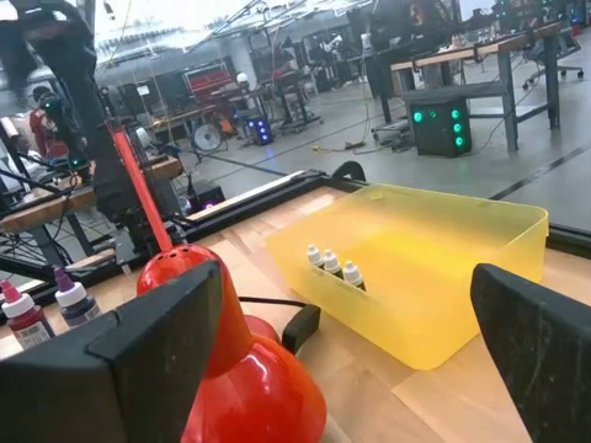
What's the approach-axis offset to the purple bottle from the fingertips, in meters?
about 0.274 m
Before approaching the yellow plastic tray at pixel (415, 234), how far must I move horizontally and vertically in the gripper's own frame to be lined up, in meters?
right 0.121 m, down 0.138 m
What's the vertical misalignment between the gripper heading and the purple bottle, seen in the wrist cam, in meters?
down 0.179 m
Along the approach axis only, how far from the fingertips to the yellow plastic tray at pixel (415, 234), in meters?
about 0.380 m
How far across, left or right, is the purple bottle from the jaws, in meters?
left 0.263 m
